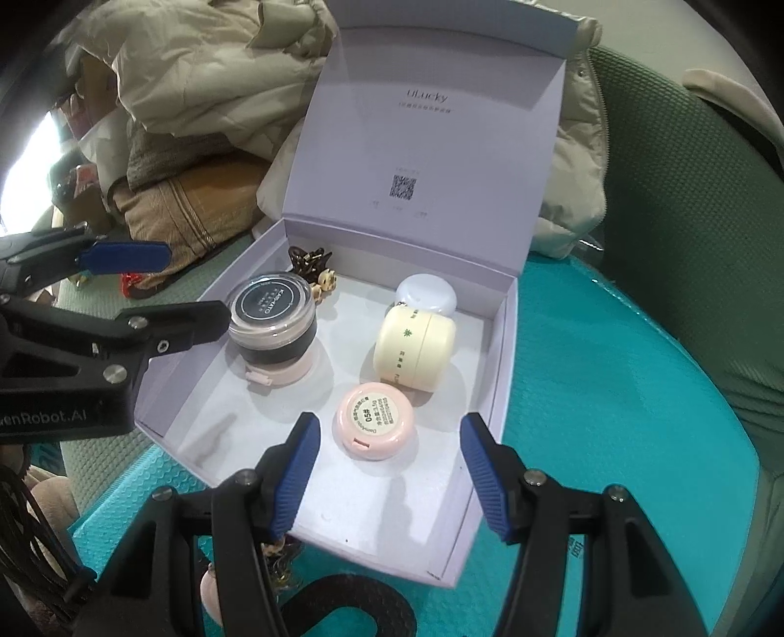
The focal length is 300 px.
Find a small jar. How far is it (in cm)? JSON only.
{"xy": [273, 308], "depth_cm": 18.9}
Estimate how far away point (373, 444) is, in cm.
17.2
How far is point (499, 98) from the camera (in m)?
0.175
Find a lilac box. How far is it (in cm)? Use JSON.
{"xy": [426, 149], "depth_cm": 20.6}
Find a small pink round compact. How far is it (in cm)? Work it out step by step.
Location: (374, 416)
Edge pixels: (336, 421), (413, 421)
Apparent size = 413 − 336 = 77 px
True size ≈ 4.8 cm
Distance = focal length × true size ÷ apparent size = 300 × 4.8 ÷ 77 = 18.7 cm
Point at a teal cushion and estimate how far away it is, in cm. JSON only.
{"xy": [608, 403], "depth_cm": 22.1}
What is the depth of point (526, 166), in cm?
19.0
